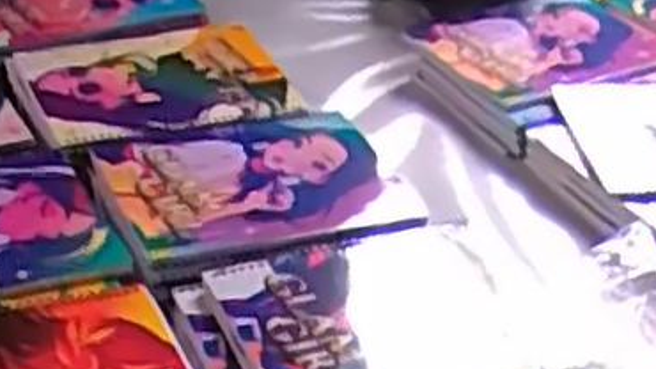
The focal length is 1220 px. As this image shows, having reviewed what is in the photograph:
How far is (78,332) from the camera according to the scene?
68.1 cm

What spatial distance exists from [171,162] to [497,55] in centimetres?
34.8

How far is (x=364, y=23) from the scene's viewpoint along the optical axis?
3.726ft

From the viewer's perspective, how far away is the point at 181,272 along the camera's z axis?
75.9 cm

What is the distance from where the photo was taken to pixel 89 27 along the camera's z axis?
1014mm

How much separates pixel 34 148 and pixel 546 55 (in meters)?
0.455

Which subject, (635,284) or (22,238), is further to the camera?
(22,238)

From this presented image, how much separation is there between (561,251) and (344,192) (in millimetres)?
212

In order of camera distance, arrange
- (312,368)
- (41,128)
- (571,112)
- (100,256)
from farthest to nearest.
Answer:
(571,112)
(41,128)
(100,256)
(312,368)

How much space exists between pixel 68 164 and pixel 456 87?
0.364 metres

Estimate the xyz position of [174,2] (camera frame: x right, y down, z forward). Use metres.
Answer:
(-0.136, -0.161, 1.085)

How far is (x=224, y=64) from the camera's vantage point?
95.7 cm

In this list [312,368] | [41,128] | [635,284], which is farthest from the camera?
[41,128]

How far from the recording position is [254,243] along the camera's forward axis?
0.789 m

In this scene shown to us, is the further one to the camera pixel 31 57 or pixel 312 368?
pixel 31 57

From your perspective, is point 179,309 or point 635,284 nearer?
point 635,284

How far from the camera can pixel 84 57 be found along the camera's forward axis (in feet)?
3.131

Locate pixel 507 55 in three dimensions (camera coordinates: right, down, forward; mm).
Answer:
(152, -109, 1074)

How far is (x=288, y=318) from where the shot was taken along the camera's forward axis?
72.5 centimetres

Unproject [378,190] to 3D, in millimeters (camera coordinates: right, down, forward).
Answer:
(35, 5, 868)

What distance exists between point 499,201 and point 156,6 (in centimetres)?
33.4

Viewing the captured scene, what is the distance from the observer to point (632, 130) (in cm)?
96.9

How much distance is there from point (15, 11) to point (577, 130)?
0.457m
